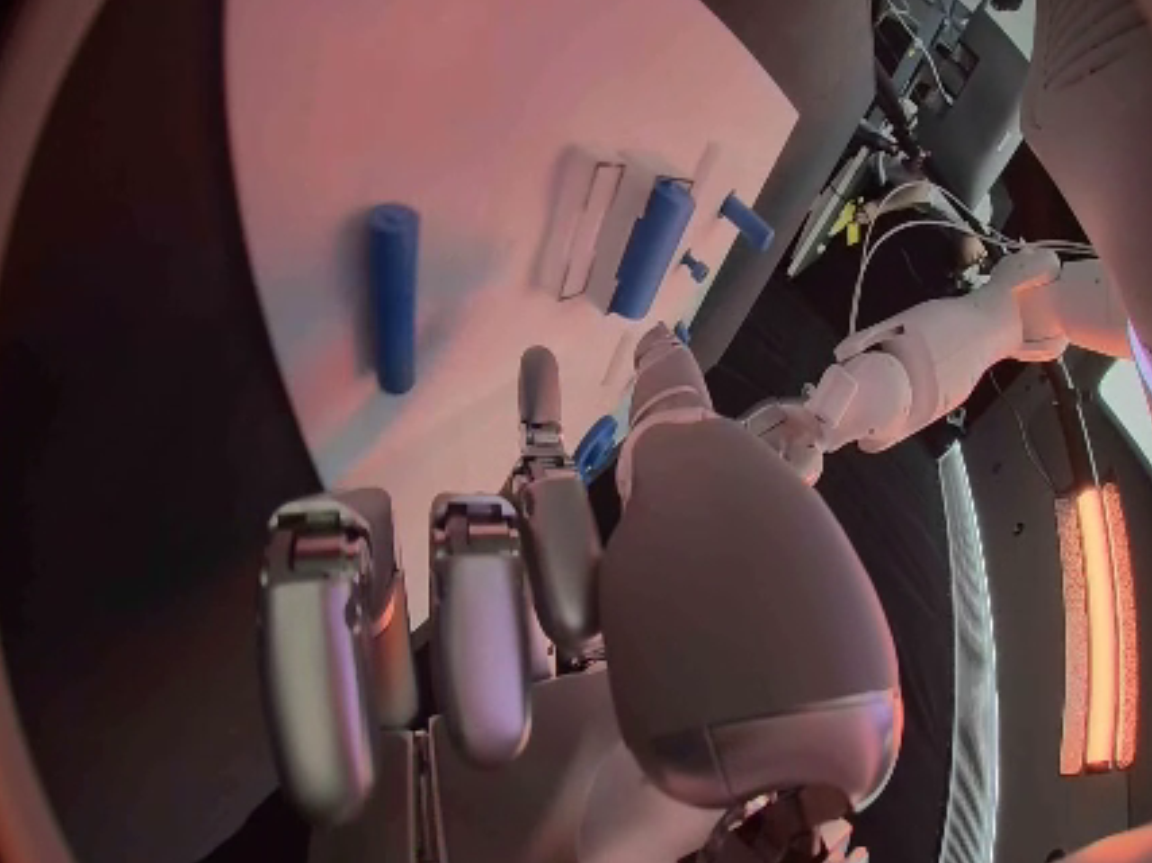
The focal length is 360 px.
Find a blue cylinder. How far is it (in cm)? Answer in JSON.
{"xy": [395, 230], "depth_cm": 7.5}
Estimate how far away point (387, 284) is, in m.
0.083
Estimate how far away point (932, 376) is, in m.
0.301
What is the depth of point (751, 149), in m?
0.226
